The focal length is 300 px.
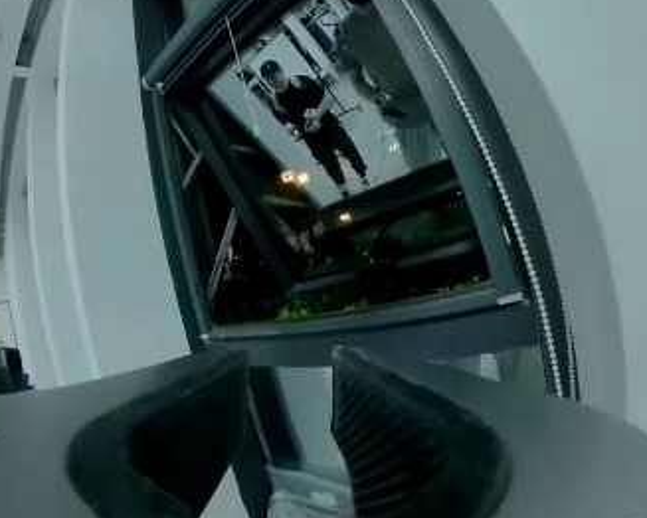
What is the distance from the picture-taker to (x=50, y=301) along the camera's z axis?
1.092 m

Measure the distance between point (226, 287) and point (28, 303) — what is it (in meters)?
2.753

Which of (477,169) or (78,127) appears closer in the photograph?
(477,169)

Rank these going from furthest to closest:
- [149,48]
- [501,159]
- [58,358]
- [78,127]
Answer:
[58,358] > [149,48] > [78,127] > [501,159]

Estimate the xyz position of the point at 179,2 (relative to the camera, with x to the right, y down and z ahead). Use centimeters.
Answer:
(-62.1, -111.9, 92.3)

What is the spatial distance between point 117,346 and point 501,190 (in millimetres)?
778

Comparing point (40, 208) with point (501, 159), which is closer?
point (501, 159)

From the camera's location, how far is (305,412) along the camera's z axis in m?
0.942

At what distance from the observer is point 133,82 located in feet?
2.351

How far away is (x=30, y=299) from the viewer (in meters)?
2.080

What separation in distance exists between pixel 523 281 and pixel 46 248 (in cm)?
176.3

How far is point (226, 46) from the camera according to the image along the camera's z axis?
64.6 cm

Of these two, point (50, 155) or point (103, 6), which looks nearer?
point (103, 6)

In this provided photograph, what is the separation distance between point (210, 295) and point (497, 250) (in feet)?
2.261

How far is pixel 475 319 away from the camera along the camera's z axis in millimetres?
426

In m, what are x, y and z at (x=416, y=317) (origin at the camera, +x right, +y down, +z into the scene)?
(0.146, 0.093, 0.472)

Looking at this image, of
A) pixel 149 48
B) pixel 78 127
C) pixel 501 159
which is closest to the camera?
pixel 501 159

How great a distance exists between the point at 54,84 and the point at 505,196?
7.259ft

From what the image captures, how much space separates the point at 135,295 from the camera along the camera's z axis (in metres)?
0.642

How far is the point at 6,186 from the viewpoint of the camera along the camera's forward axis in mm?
2135

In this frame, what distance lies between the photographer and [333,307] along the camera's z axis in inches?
38.83

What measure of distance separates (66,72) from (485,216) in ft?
3.352

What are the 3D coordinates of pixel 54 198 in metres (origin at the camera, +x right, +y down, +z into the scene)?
(-1.378, -0.260, 1.160)
